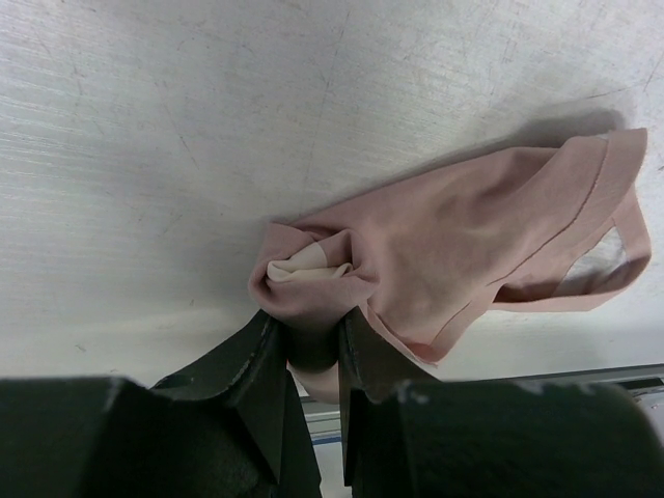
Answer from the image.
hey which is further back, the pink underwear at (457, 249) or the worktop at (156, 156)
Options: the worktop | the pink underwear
the pink underwear
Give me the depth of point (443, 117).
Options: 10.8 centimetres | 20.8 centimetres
10.8 centimetres
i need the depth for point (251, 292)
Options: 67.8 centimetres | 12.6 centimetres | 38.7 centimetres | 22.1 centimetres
12.6 centimetres
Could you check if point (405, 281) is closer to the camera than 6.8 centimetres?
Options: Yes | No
No
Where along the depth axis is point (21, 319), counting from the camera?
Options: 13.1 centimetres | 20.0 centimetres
13.1 centimetres
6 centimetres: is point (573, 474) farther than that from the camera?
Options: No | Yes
No
